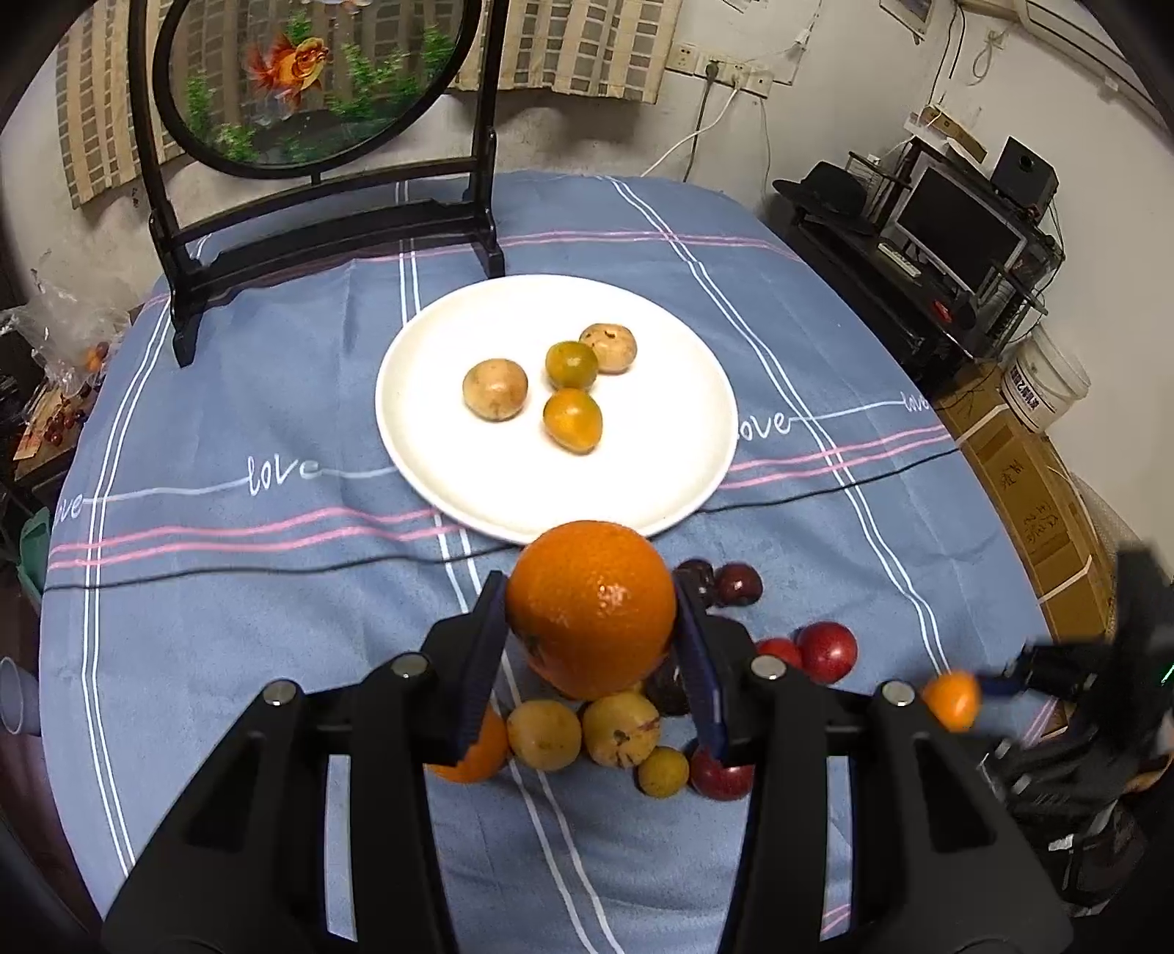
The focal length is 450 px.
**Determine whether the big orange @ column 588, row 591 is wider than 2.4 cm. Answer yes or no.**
Yes

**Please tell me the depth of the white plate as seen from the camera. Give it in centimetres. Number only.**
28.4

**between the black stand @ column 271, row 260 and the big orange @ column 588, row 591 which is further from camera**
black stand

